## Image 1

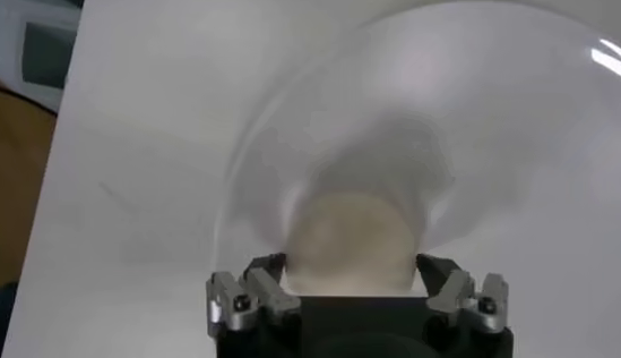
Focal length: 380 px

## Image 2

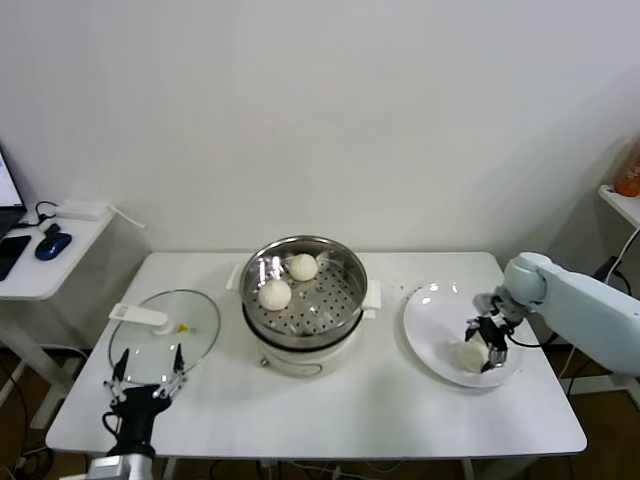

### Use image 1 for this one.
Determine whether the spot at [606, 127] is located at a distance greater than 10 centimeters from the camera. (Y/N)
Y.

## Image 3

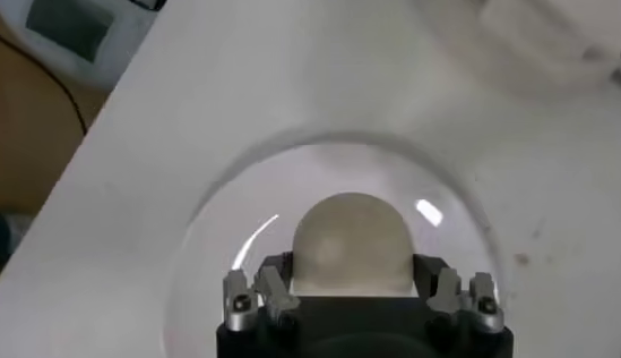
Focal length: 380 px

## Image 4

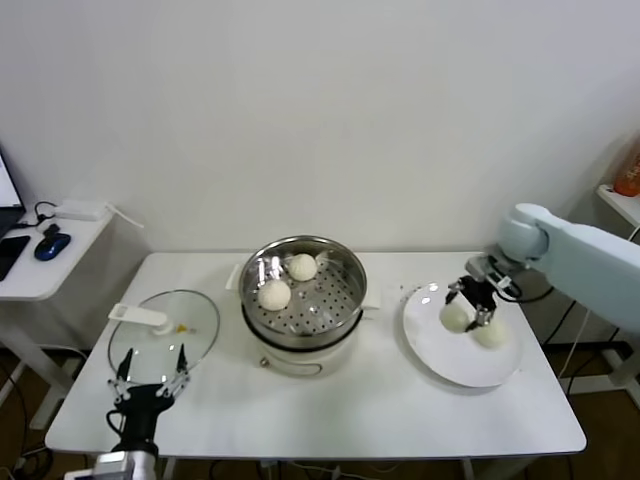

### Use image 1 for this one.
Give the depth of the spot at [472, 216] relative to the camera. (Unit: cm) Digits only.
23.6

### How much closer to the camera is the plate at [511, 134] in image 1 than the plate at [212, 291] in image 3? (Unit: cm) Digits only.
11.0

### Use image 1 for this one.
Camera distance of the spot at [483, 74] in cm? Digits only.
23.1

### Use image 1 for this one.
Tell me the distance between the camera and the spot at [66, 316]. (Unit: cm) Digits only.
25.5

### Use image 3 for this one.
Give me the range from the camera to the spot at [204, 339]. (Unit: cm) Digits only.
34.2

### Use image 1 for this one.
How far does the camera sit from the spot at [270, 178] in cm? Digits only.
23.2

